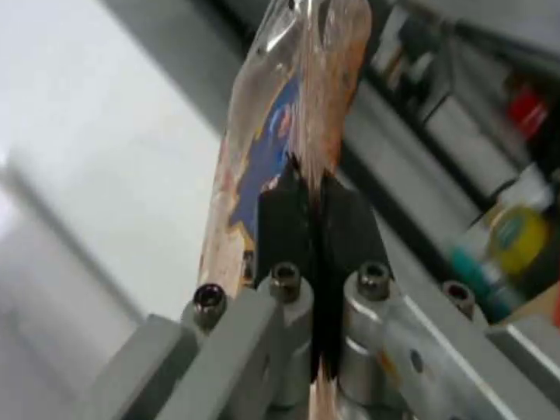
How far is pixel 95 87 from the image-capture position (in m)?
0.836

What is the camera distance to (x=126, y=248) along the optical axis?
966mm

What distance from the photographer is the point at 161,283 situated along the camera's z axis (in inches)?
38.55

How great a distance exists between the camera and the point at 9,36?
2.796 feet

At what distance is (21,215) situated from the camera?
3.312ft

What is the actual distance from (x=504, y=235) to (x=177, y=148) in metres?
0.771

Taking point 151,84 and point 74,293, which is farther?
point 74,293

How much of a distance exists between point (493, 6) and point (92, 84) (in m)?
2.515

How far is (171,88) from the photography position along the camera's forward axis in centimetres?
78.4

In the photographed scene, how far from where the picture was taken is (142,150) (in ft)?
2.804

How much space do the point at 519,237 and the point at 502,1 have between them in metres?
2.046

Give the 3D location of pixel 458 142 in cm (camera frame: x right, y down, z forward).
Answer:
(81.6, -23.5, 173.5)

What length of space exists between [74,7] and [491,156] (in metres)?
1.678

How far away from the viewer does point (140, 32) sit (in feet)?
2.612

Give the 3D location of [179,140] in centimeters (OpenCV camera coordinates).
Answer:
(-22.2, -11.6, 81.9)

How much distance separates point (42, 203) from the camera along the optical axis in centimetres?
98.6

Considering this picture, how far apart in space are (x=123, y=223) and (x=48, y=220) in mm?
234

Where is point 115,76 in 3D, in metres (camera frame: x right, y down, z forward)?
(-0.366, -0.223, 0.816)

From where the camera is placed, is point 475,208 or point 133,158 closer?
point 133,158

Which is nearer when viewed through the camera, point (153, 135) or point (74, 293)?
point (153, 135)

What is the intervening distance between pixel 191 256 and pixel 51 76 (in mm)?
456
